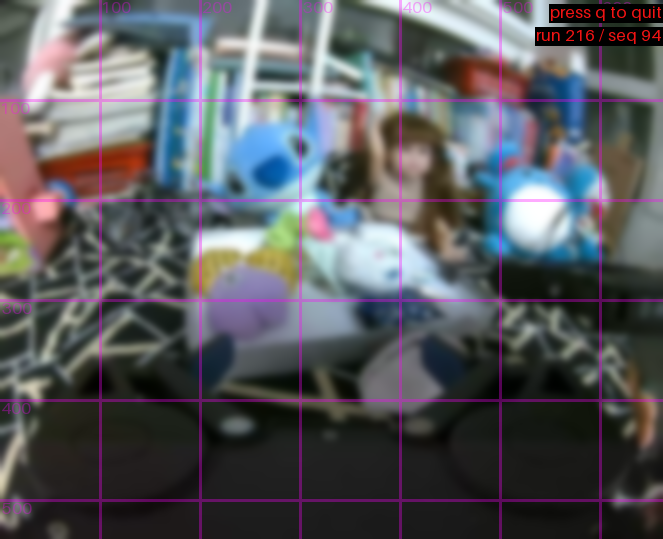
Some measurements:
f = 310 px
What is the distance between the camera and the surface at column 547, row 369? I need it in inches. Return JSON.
{"value_in": 2.8}
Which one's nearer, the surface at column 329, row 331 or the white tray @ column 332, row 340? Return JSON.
{"value": "white tray @ column 332, row 340"}
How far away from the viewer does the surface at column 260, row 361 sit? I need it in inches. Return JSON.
{"value_in": 8.4}
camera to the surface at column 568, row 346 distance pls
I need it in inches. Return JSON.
{"value_in": 11.5}
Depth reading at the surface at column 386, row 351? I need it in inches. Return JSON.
{"value_in": 8.4}
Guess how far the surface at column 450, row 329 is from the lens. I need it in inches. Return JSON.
{"value_in": 10.9}
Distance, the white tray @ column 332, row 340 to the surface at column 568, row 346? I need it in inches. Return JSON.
{"value_in": 12.2}
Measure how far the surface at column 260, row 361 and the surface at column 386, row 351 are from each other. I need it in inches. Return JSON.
{"value_in": 3.6}
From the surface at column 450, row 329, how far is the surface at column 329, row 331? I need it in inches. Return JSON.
{"value_in": 4.6}
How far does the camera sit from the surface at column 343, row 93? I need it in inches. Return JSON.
{"value_in": 19.2}
